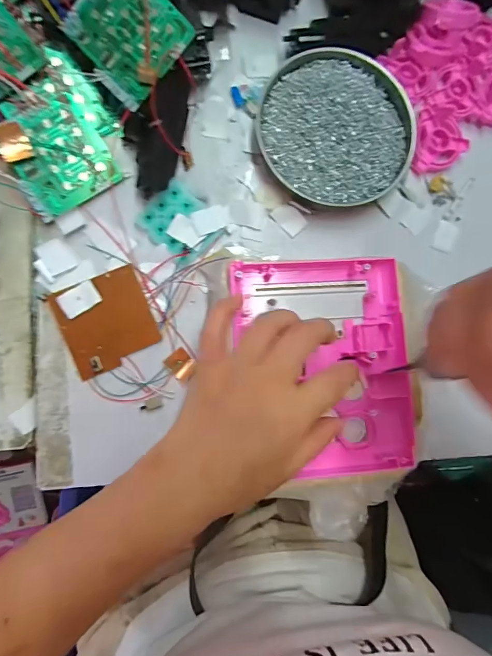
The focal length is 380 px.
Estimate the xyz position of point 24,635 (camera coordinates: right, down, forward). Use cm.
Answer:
(-12.1, 16.7, 20.6)

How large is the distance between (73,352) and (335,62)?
33.2 centimetres

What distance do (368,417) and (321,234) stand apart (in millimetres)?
162

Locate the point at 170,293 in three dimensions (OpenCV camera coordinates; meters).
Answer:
(-0.063, -0.029, 0.318)

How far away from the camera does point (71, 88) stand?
300 mm

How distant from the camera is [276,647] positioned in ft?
0.734

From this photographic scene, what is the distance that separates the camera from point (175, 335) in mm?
319

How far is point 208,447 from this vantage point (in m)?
0.222

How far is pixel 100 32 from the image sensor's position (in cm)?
27.8

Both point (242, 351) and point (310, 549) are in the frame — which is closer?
point (242, 351)

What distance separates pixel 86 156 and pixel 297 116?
177 mm

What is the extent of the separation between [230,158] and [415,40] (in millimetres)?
197

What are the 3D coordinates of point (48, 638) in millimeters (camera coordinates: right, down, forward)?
(-110, 172, 210)

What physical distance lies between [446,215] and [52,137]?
0.344 m

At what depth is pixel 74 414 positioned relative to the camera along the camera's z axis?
1.002 feet

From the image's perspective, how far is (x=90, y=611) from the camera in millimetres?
217

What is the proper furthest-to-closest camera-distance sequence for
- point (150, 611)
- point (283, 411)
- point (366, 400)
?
point (150, 611) → point (366, 400) → point (283, 411)

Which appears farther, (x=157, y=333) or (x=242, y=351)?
(x=157, y=333)

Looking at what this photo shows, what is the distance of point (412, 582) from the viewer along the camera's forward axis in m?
0.373

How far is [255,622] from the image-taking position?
0.861 feet

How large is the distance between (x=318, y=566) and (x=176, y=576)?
0.132 meters

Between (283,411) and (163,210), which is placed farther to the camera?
(163,210)

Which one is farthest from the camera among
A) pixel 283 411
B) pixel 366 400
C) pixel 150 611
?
pixel 150 611
